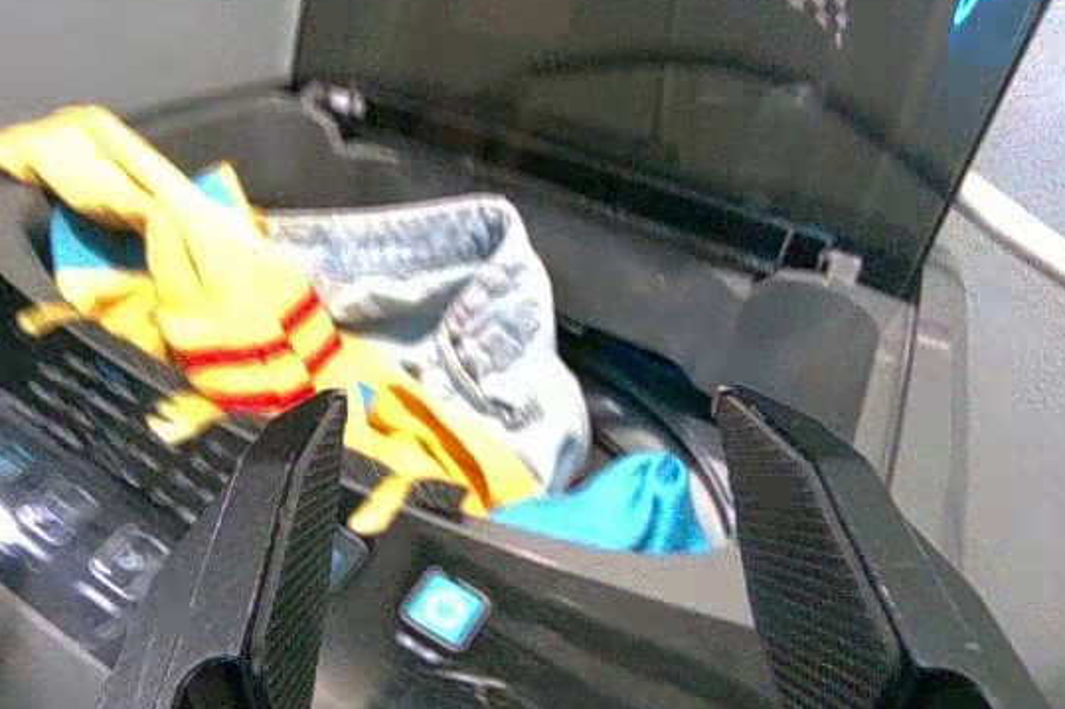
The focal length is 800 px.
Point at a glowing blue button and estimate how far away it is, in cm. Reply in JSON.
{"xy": [443, 605], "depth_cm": 19.2}
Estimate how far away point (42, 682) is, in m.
0.178
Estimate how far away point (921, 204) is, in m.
0.412
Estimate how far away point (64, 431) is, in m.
0.238
